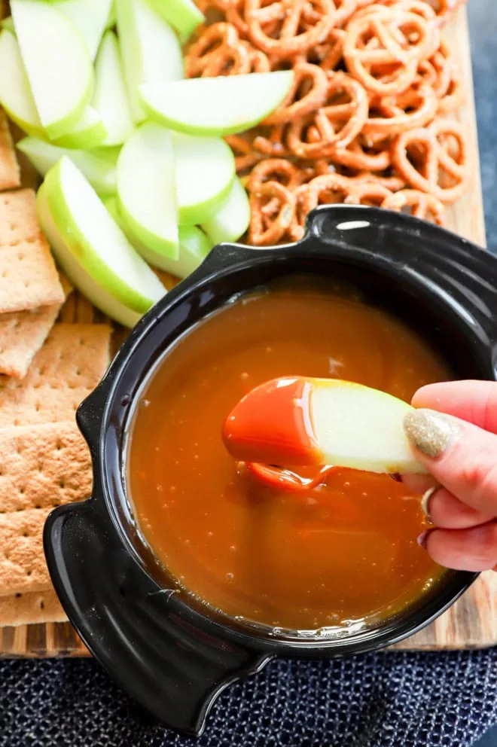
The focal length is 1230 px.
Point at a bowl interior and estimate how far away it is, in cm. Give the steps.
Pixel: (218, 294)
Opposite edges: (155, 580), (387, 266)
Span in the image = √((387 − 155)² + (580 − 266)²) = 390 px
Real span ≈ 13.0 cm
Depth = focal length × real span ÷ span in the image = 1230 × 13.0 ÷ 390 = 41.0 cm
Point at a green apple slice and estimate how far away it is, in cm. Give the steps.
Pixel: (96, 246)
Opposite edges: (50, 171), (141, 314)
Span in the image = √((141 − 50)² + (314 − 171)²) = 169 px
Real span ≈ 6.1 cm
Depth = focal length × real span ÷ span in the image = 1230 × 6.1 ÷ 169 = 44.4 cm
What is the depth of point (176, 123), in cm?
44.7
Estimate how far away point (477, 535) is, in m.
0.361
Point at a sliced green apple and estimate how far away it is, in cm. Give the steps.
Pixel: (321, 426)
Opposite edges: (227, 417), (405, 435)
Span in the image = √((405 − 227)² + (435 − 417)²) = 179 px
Real span ≈ 5.3 cm
Depth = focal length × real span ÷ span in the image = 1230 × 5.3 ÷ 179 = 36.4 cm
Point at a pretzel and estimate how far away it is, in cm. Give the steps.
Pixel: (387, 48)
Opposite edges: (355, 77), (422, 16)
Span in the image = √((422 − 355)² + (77 − 16)²) = 91 px
Real span ≈ 3.4 cm
Depth = focal length × real span ÷ span in the image = 1230 × 3.4 ÷ 91 = 46.0 cm
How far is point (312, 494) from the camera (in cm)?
39.9
